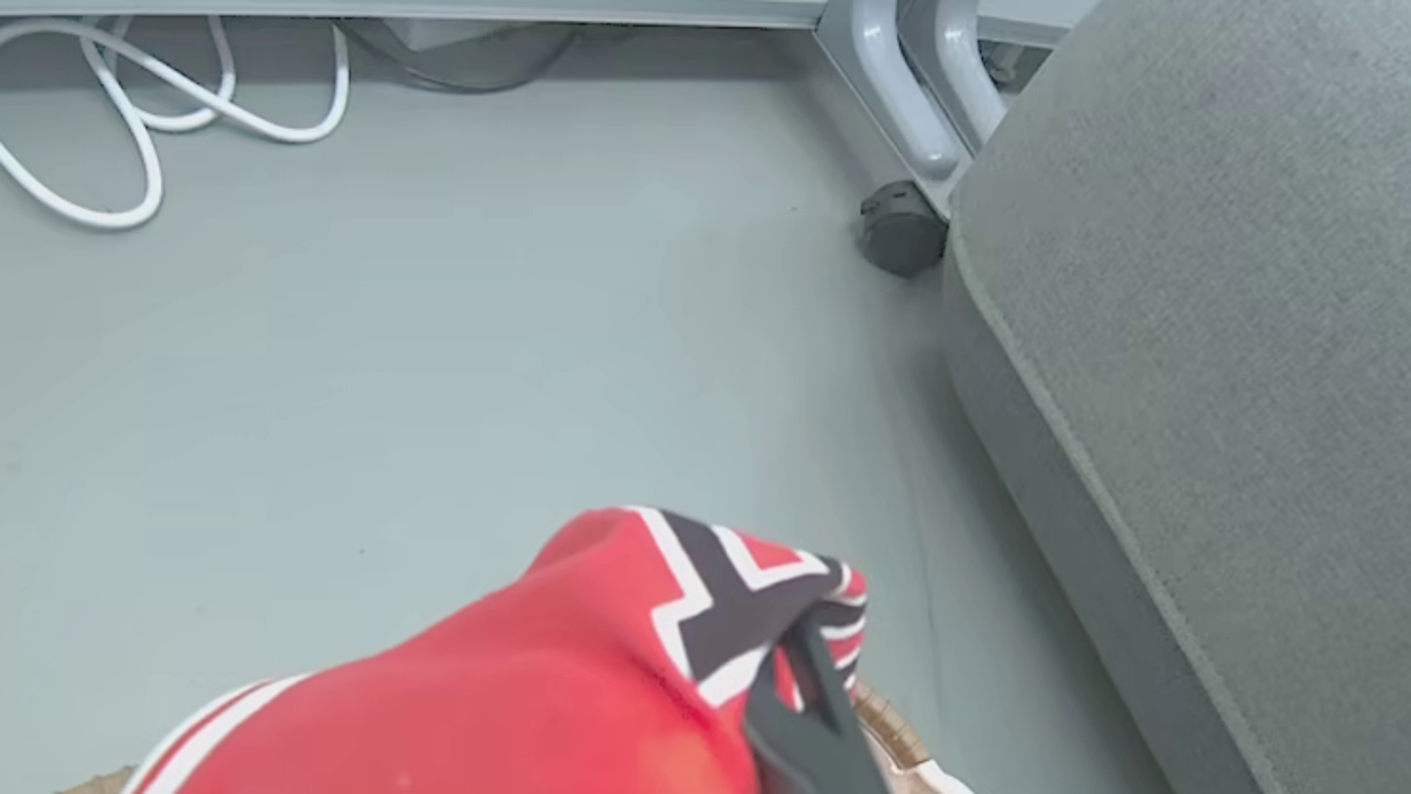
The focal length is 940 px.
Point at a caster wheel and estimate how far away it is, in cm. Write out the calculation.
Pixel: (898, 215)
Opposite edges: (902, 183), (902, 277)
Apparent span = 277 - 183 = 94 px
Actual span: about 6.3 cm
Distance from the camera = focal length * actual span / apparent span = 940 * 6.3 / 94 = 63.0 cm
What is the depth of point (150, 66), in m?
0.506
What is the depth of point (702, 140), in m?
0.660
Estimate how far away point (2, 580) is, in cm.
38.0
